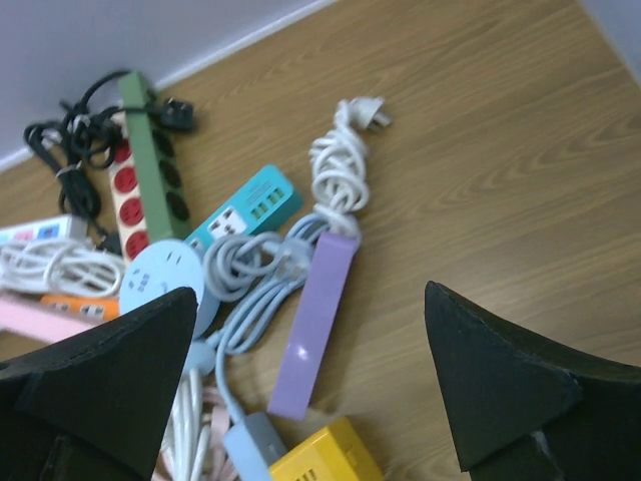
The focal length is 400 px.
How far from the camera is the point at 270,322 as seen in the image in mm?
395

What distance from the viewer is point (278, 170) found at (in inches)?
17.27

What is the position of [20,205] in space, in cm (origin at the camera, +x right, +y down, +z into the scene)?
(-42.3, -5.3, 54.8)

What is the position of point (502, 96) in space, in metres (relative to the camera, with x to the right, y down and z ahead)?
(0.177, -0.145, 0.387)

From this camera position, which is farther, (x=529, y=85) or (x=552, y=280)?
(x=529, y=85)

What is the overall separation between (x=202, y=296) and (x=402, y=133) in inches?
9.99

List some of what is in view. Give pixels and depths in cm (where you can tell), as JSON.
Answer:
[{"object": "red-socketed strip", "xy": [128, 191], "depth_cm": 45.6}, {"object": "round pale-blue socket", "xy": [165, 276], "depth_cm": 37.0}, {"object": "green strip", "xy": [151, 150], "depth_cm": 44.1}, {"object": "coiled white cord", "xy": [336, 170]}, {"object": "teal strip", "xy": [245, 210], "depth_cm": 39.9}, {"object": "purple strip", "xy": [315, 321], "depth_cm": 32.3}]

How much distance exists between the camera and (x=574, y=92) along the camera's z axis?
0.368 metres

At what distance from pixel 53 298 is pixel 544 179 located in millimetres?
527

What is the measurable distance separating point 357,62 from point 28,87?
413mm

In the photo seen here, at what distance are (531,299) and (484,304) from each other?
1.49 inches

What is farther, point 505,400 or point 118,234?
point 118,234

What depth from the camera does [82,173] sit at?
0.506 metres

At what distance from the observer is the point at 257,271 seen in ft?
1.186

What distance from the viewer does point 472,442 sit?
10.3 centimetres

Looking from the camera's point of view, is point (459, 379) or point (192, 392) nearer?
point (459, 379)

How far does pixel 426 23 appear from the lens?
0.436 metres

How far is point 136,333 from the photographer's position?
0.344 ft
